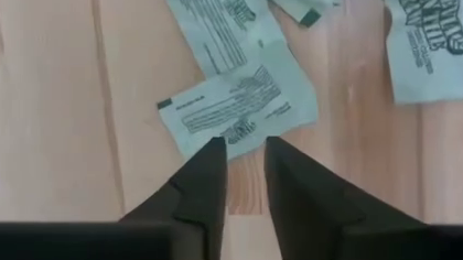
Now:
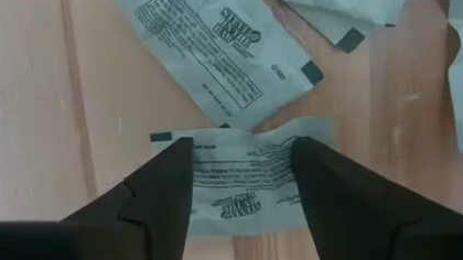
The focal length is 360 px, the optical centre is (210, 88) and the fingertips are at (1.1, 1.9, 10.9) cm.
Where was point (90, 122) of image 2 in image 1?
[113, 87]
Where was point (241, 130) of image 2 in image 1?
[223, 76]
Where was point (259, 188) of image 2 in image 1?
[248, 113]
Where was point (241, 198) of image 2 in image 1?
[238, 125]
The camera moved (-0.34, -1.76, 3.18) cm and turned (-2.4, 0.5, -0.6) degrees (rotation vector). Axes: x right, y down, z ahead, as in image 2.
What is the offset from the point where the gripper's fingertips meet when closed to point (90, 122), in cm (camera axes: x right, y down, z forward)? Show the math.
Match in image 1: (113, 87)
Lens distortion: small
With the camera's turn undone = (113, 87) rotated by (2.4, -0.5, 0.6) degrees = (110, 71)
Shift in y = 71 − 122 = -51 px
Pixels from centre = 71 − 88 = -17 px
Depth = (focal length × move down − pixels from centre × move ahead) ÷ shift = (360 × (-1.76) − (-17) × 3.18) ÷ (-51) = (-633.6 − (-54.06)) ÷ (-51) = -579.54 ÷ (-51) = 11.4 cm
Right of the camera = (x − centre x) × depth ÷ focal length = (90 − 210) × 11.4 ÷ 360 = -3.8 cm
Down from the camera = (y − centre y) × depth ÷ focal length = (122 − 88) × 11.4 ÷ 360 = 1.1 cm
Offset = (right, down, depth) − fingertips = (-3.8, 1.1, 11.4) − (1.1, 1.9, 10.9) = (-4.9, -0.8, 0.5) cm
Between the fingers? maybe
